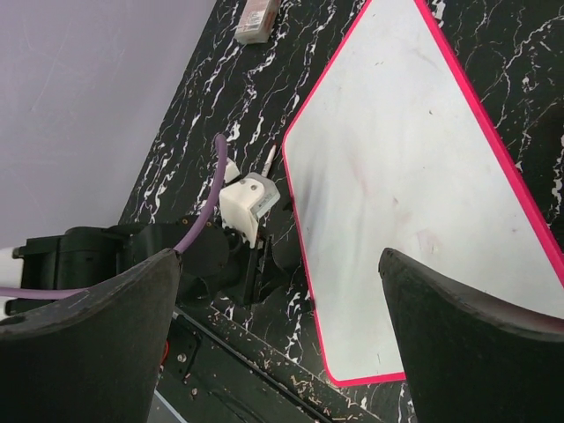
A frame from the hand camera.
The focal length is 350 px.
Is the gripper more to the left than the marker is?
no
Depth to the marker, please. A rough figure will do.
about 0.56 meters
